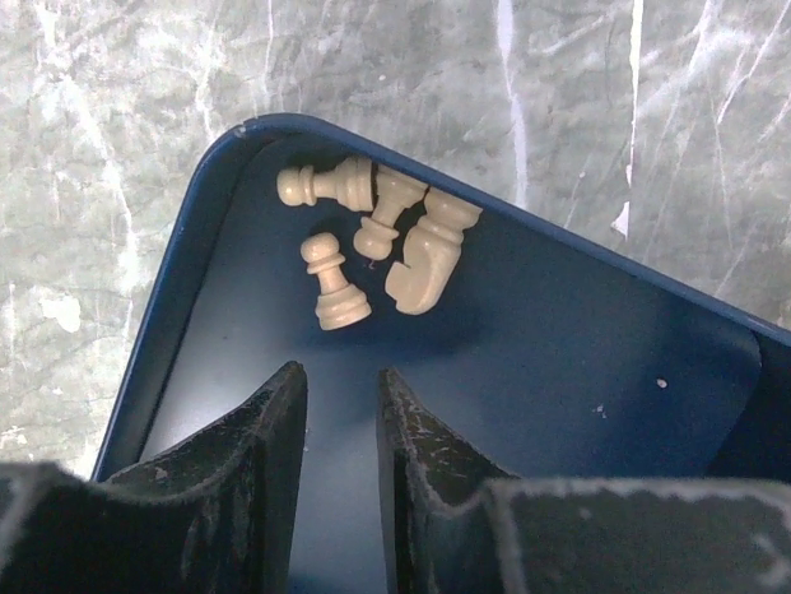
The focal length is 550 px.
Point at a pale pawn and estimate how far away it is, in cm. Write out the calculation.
Pixel: (343, 306)
Endpoints: (318, 234), (347, 324)
Size in the image = √((347 − 318)² + (324 − 234)²) = 95 px
Physical size ≈ 2.7 cm
Distance = focal length × physical size / size in the image = 550 × 2.7 / 95 = 15.6 cm
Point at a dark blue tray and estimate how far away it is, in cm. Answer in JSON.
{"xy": [557, 337], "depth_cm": 17.9}
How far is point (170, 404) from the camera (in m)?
0.18
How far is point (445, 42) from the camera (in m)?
0.16
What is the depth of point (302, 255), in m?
0.16
